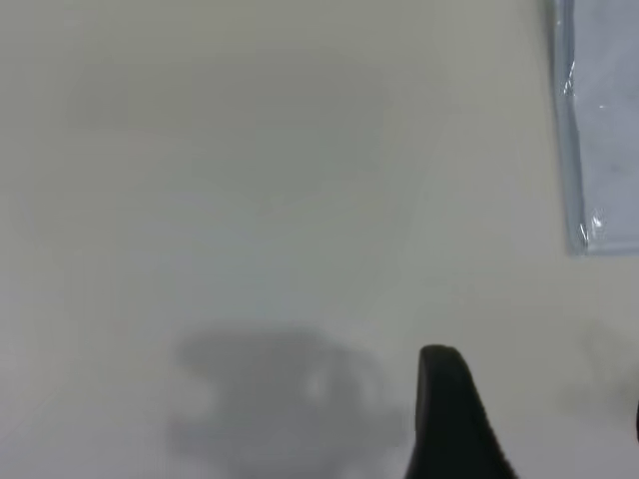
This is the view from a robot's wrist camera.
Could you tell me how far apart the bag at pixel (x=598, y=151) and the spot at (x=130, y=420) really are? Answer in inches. 15.5 in
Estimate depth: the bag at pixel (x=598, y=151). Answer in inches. 18.5 in
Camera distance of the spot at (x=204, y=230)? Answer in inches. 17.5 in
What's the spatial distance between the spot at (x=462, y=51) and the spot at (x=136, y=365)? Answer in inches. 13.3 in
